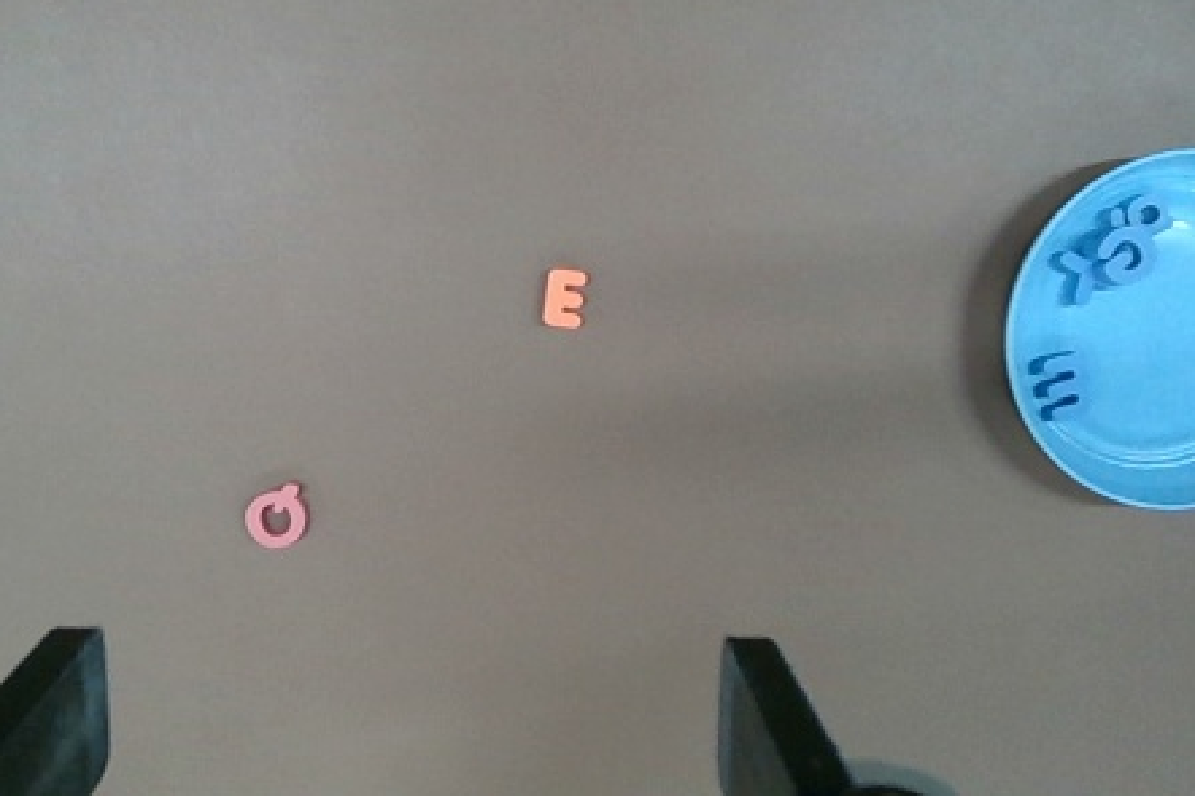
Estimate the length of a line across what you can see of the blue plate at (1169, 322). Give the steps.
True span ≈ 19.7 cm
Edge pixels: (1170, 152), (1170, 508)
Span in pixels = 508 - 152 = 356 px
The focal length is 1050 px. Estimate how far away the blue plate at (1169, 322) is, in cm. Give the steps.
Distance from the camera = focal length × true span / span in pixels = 1050 × 19.7 / 356 = 58.1 cm
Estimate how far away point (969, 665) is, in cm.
60.6
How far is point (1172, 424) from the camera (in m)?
0.585
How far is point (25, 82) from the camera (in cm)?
56.1
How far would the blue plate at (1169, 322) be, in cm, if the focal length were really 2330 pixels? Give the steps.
Distance from the camera = focal length × true span / span in pixels = 2330 × 19.7 / 356 = 128.9 cm
